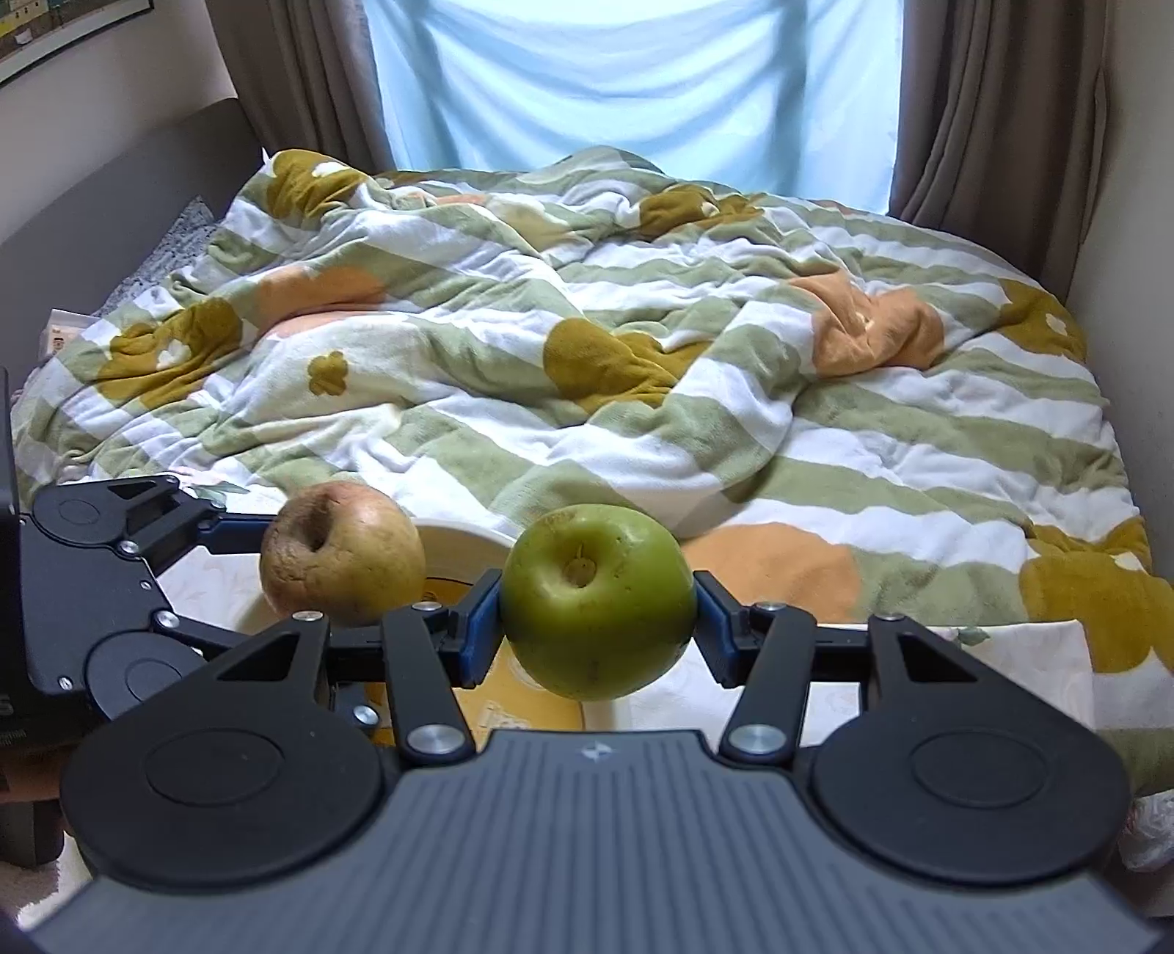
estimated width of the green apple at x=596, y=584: 4.4 cm
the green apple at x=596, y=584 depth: 11.4 cm
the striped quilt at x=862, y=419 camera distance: 57.6 cm
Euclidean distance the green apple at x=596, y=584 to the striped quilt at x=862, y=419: 55.9 cm
